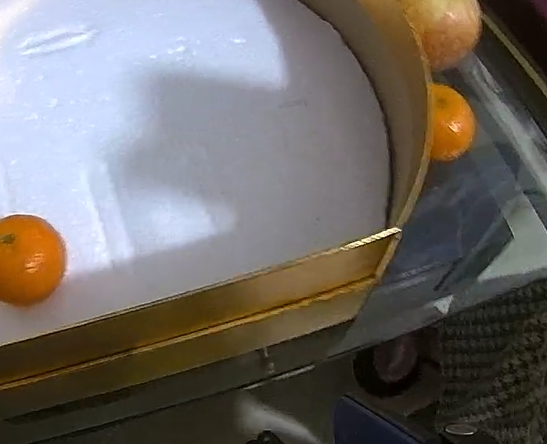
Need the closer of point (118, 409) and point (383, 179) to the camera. Point (118, 409).
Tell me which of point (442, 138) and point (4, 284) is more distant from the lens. Point (442, 138).
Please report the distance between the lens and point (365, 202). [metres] Approximately 0.316 m.
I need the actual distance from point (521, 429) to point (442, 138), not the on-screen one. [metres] Approximately 0.187 m.
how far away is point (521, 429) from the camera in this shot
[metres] Approximately 0.332 m.
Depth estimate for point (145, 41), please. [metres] Approximately 0.364 m.
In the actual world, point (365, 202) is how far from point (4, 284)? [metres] Approximately 0.191 m.
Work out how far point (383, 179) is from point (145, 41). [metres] Approximately 0.177 m.
